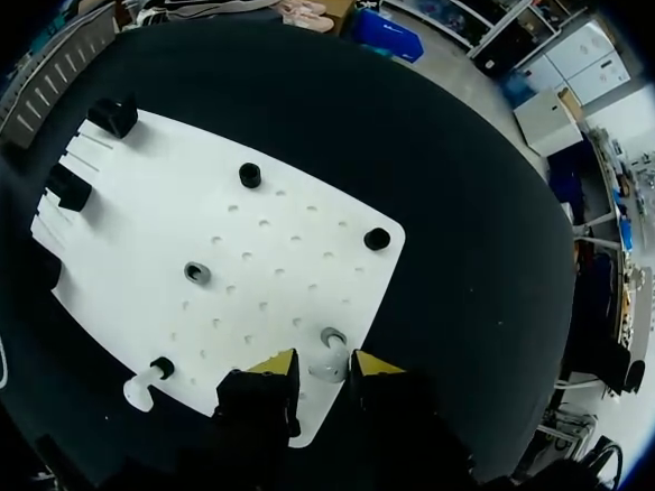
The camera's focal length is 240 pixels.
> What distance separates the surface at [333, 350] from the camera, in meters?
0.121 m
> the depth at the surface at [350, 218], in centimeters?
13.9 cm
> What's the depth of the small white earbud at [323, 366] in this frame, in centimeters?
11.9 cm
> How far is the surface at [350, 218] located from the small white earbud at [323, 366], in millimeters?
87 mm
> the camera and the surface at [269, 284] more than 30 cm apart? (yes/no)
no
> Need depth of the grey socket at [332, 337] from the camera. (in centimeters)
12.1 cm
